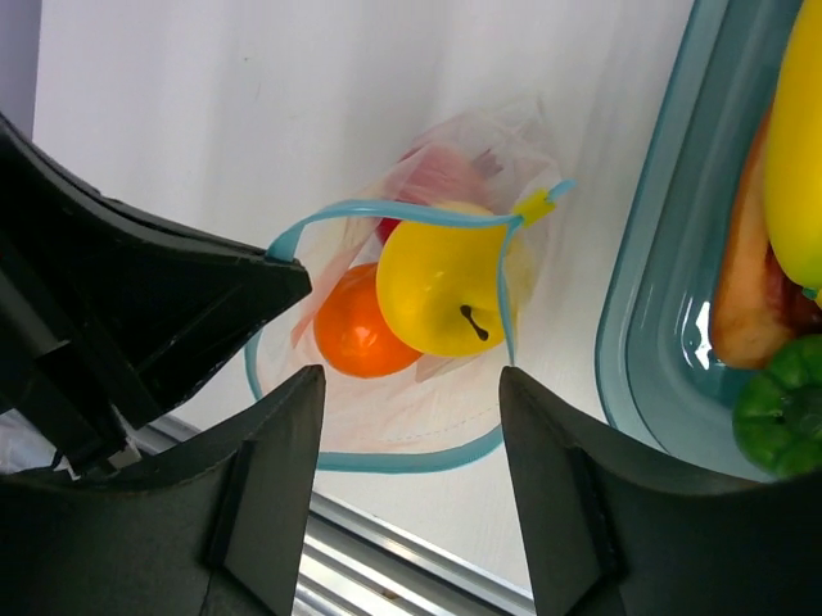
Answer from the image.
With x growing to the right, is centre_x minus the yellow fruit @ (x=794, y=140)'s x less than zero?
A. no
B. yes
B. yes
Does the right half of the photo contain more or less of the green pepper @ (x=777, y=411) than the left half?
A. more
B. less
A. more
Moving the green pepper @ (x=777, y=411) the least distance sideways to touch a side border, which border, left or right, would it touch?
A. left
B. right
B. right
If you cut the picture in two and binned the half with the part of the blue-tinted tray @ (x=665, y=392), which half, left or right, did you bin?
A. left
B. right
B. right
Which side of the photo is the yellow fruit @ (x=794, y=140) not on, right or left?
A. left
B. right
A. left
